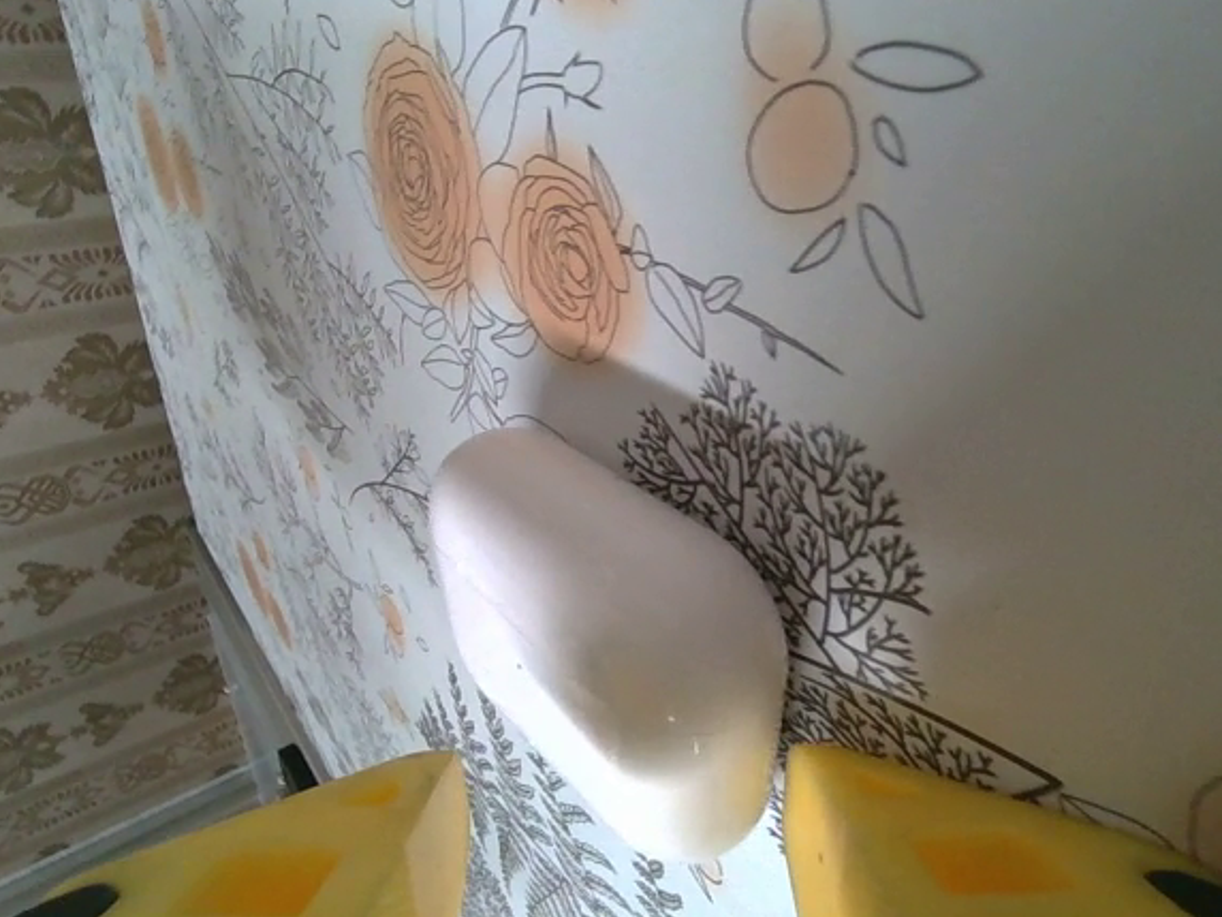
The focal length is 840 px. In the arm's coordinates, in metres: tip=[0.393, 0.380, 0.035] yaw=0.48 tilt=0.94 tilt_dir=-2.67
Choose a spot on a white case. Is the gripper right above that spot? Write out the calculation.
White case: at (601, 640)
Where the gripper would land: (627, 785)
Offset right in the picture ≈ -0.003 m
Offset up in the picture ≈ 0.017 m
Picture right, in the arm's axes = (cos(yaw), sin(yaw)) = (cos(0.48), sin(0.48)) = (0.887, 0.462)
Picture up, in the arm's axes = (-sin(yaw), cos(yaw)) = (-0.462, 0.887)
Move = offset right × picture right + offset up × picture up = -0.003 × (0.887, 0.462) + 0.017 × (-0.462, 0.887) = (-0.011, 0.014) m
Target = tip + move = (0.393, 0.380) + (-0.011, 0.014) = (0.382, 0.394) m
Distance to move = √((-0.011)² + 0.014²) = 0.018 m
Lined up (within 0.02 m)? 0.018 < 0.02, so yes
